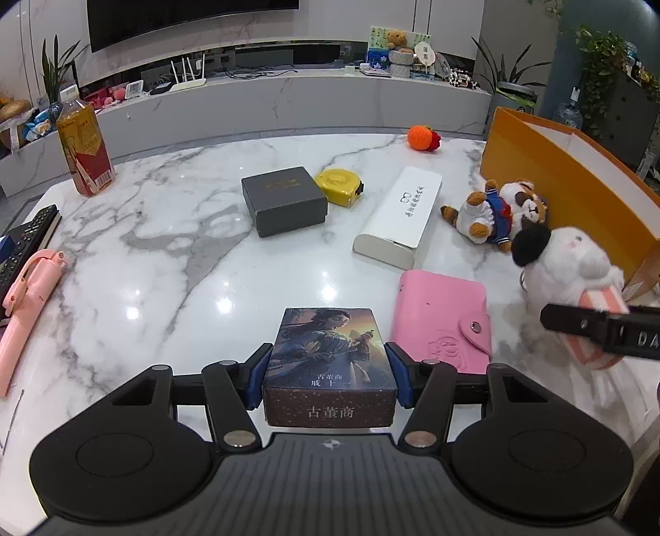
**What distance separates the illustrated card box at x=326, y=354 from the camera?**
approx. 129 mm

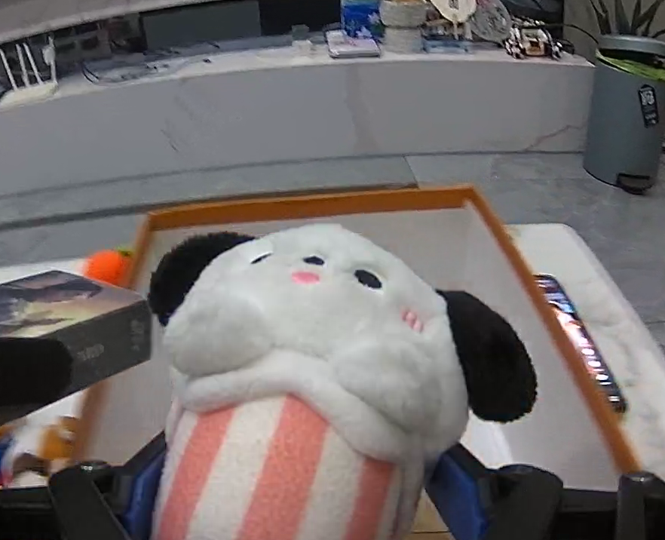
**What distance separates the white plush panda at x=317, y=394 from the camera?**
approx. 98 mm

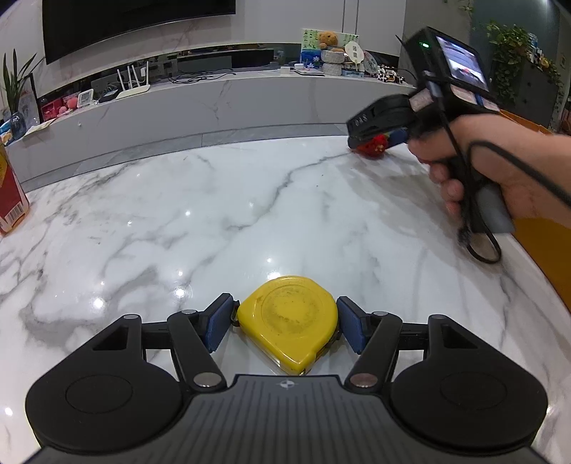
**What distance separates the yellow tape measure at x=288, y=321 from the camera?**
approx. 131 mm

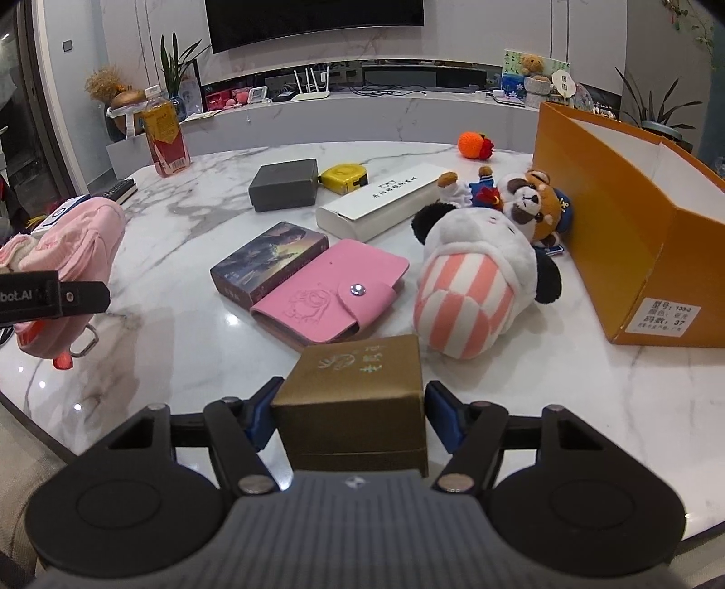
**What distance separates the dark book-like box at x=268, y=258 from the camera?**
approx. 262 mm

